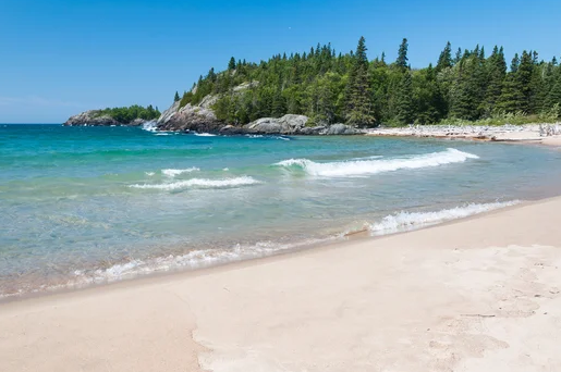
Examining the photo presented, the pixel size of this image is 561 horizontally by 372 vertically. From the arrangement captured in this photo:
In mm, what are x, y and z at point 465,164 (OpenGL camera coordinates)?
(12283, 1394, -25465)

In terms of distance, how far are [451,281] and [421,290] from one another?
72 centimetres

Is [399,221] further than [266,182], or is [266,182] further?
[266,182]

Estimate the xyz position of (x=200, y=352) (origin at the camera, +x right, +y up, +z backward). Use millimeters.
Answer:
(-821, -1724, -3785)

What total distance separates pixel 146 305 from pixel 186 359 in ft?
5.30

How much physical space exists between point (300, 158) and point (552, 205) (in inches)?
828

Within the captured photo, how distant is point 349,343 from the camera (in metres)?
3.96

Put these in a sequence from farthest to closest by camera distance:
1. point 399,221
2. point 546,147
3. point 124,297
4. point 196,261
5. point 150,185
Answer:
point 546,147
point 150,185
point 399,221
point 196,261
point 124,297

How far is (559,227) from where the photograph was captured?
29.4 ft

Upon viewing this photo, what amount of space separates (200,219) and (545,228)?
855 centimetres

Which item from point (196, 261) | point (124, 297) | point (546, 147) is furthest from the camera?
point (546, 147)

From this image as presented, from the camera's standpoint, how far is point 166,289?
553 centimetres

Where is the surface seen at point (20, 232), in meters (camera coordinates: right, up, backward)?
(-6.49, -1.15, -9.05)

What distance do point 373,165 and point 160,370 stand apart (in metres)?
22.6

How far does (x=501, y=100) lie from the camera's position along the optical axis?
3148 inches

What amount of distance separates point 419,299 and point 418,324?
76 centimetres

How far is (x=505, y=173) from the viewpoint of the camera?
20.9m

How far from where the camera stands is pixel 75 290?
229 inches

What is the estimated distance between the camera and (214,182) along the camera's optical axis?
17.9 metres

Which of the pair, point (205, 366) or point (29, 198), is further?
point (29, 198)

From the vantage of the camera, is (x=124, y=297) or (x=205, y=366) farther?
(x=124, y=297)

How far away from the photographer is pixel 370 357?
369 centimetres

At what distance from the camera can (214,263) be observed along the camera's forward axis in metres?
7.09
